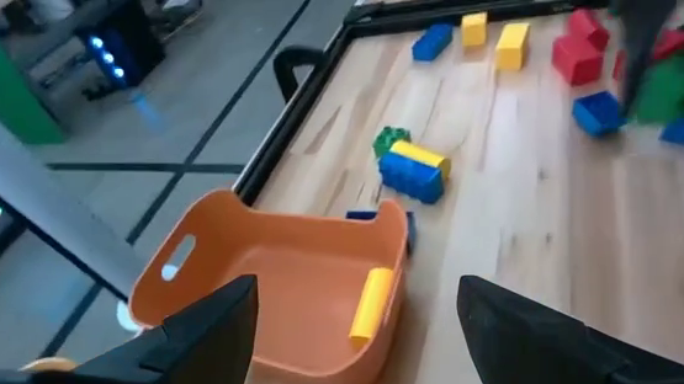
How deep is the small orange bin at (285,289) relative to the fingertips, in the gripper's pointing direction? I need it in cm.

~23.3 cm

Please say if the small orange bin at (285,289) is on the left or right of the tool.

left

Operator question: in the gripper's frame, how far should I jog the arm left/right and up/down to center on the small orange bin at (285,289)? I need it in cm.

4.8 cm left; 12.8 cm down

